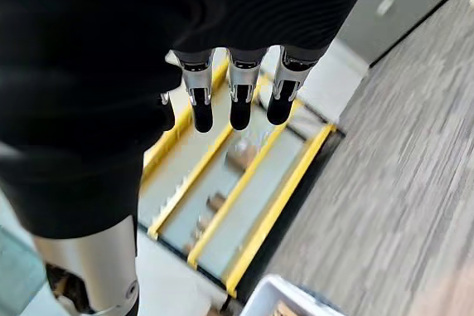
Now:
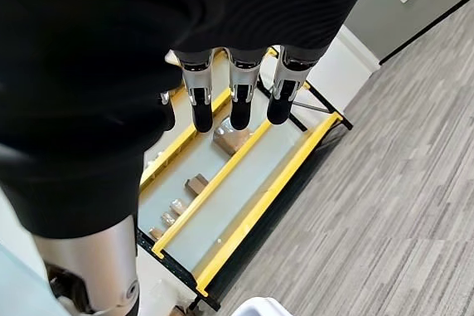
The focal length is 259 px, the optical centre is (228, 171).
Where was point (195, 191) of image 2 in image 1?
[215, 206]
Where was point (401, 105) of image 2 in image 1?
[382, 116]
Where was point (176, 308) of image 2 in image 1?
[211, 309]
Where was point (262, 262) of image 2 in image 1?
[279, 261]
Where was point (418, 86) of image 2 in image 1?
[395, 97]
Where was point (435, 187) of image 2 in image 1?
[399, 191]
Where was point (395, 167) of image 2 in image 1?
[375, 174]
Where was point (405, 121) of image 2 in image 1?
[384, 131]
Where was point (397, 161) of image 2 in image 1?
[377, 168]
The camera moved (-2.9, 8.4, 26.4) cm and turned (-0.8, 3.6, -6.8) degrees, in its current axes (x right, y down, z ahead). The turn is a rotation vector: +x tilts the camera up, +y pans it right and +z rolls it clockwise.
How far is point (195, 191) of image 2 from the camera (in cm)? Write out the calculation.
Same point in image 1: (215, 206)
Lens distortion: small
Without the rotation = (215, 206) rotated by (0.8, -3.6, 6.8) degrees = (195, 200)
Disparity in y = 200 − 191 = 9 px, too small to triangulate
Estimated depth ≈ 156.1 cm
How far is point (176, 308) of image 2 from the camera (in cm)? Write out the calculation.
Same point in image 1: (211, 309)
Lens distortion: small
Without the rotation = (211, 309) rotated by (0.8, -3.6, 6.8) degrees = (179, 302)
Disparity in y = 302 − 308 = -6 px, too small to triangulate
Estimated depth ≈ 149.8 cm
